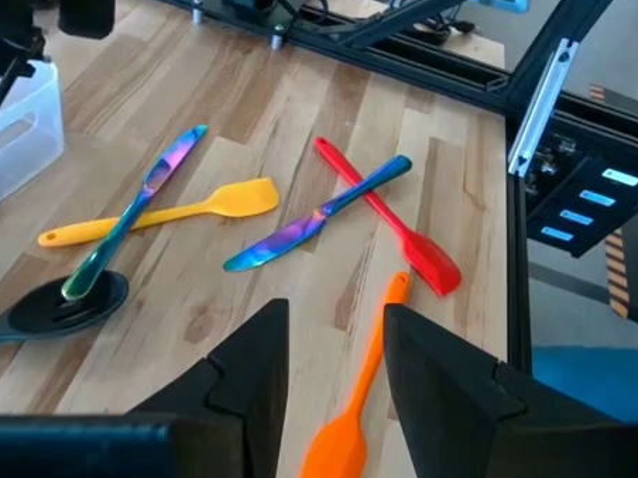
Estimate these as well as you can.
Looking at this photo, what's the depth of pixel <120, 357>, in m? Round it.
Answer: 0.32 meters.
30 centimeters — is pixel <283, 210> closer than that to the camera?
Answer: Nope.
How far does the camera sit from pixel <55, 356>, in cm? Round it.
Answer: 31 centimeters.
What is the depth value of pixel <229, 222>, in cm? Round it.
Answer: 41 centimeters.
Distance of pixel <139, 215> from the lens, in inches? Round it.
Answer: 15 inches.
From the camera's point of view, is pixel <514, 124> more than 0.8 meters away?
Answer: Nope.
